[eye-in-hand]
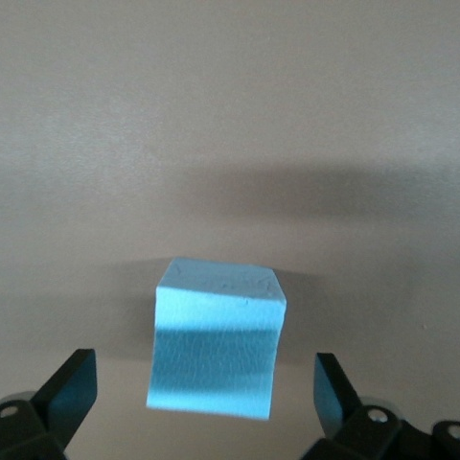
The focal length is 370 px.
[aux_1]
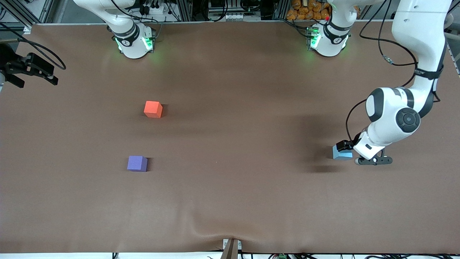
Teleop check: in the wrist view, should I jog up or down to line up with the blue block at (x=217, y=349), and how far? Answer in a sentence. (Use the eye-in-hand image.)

The gripper's vertical error to the blue block at (x=217, y=349), expressed in its own frame, is 1 centimeter up.

